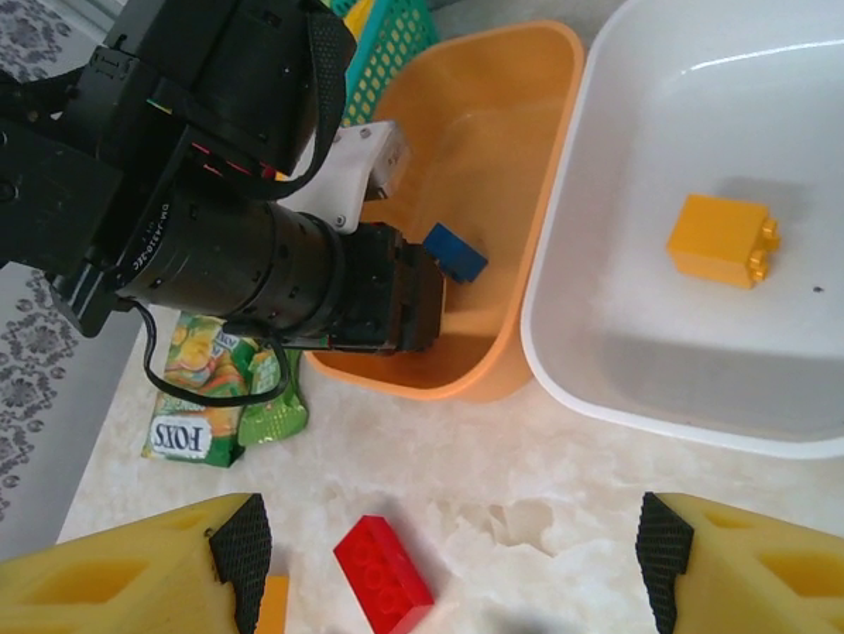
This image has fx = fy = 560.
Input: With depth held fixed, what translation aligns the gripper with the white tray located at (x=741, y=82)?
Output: The offset is 168 mm right and 53 mm up.
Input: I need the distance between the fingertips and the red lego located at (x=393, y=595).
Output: 251 mm away.
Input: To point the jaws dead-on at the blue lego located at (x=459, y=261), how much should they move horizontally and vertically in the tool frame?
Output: Aligning the claw with the blue lego located at (x=459, y=261) in the end effector's frame takes 5 mm right and 56 mm down.
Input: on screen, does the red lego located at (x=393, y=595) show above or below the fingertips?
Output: The red lego located at (x=393, y=595) appears below the fingertips in the photo.
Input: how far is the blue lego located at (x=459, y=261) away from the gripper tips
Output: Roughly 277 mm.
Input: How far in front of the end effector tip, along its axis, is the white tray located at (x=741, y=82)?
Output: Roughly 274 mm.
